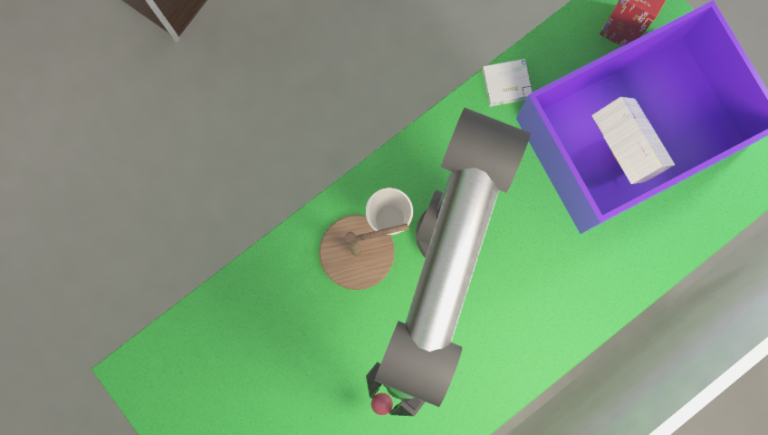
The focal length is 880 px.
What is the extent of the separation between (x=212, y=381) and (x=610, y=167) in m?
0.874

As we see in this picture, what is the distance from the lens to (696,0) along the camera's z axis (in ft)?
7.948

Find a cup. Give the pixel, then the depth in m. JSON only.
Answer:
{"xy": [388, 209], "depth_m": 1.622}

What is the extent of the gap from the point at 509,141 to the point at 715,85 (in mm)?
673

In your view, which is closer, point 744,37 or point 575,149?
point 575,149

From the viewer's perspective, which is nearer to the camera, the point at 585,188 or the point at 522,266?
the point at 585,188

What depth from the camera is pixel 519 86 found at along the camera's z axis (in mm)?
1719

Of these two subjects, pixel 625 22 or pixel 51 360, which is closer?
pixel 625 22

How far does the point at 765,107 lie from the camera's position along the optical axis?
5.188 ft

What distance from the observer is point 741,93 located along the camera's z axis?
1639mm

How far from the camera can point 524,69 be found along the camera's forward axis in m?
1.723

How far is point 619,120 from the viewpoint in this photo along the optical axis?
1561mm

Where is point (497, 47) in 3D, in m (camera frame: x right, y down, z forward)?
(0.312, -0.466, 2.411)

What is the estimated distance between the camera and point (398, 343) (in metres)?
1.288

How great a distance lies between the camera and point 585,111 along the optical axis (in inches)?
68.32

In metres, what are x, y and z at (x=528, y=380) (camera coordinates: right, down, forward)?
(0.274, 0.308, 1.666)

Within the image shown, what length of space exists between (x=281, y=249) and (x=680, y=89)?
2.781 feet

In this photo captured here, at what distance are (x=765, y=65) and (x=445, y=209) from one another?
4.945 ft
